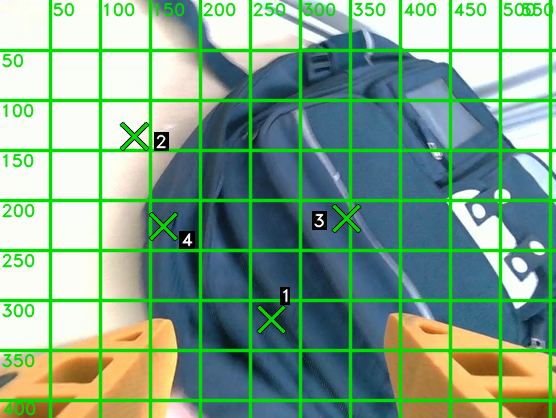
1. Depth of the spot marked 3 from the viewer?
21.5 cm.
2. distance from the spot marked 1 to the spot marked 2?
14.0 cm.
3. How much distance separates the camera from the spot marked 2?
21.2 cm.
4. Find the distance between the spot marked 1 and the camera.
19.8 cm.
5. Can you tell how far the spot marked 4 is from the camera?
18.7 cm.
